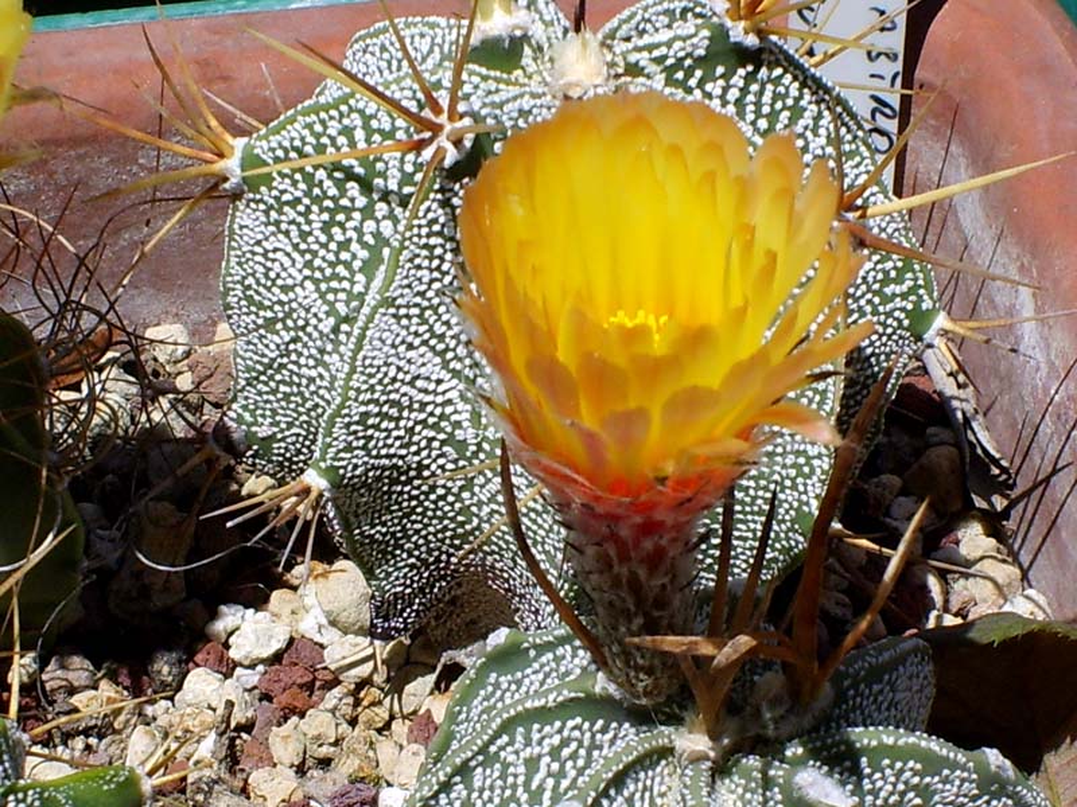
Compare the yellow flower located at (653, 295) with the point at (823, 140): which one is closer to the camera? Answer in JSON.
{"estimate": "yellow flower located at (653, 295)"}
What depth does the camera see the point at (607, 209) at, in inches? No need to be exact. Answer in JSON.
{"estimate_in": 10}
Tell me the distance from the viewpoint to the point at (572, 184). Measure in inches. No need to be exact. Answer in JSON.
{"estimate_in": 10}
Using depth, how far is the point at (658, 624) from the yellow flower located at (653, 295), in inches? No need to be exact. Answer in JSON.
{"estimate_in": 2}
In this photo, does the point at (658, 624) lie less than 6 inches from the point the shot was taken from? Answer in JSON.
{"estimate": false}
